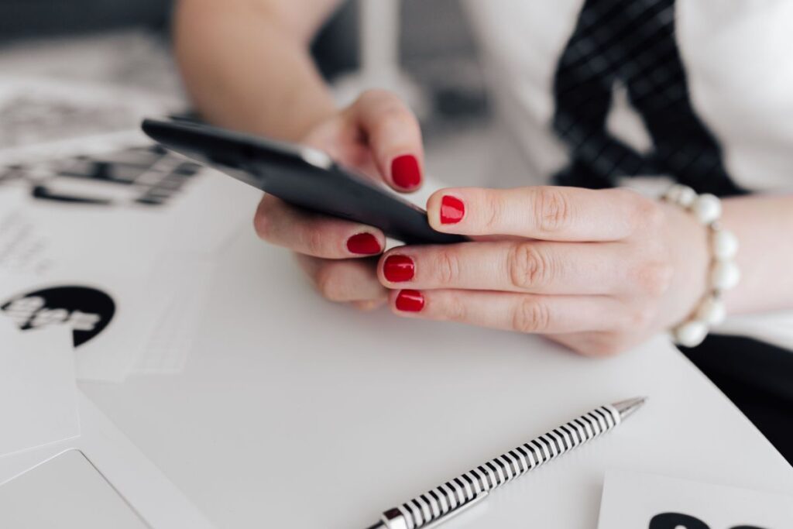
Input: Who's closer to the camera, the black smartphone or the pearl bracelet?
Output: black smartphone
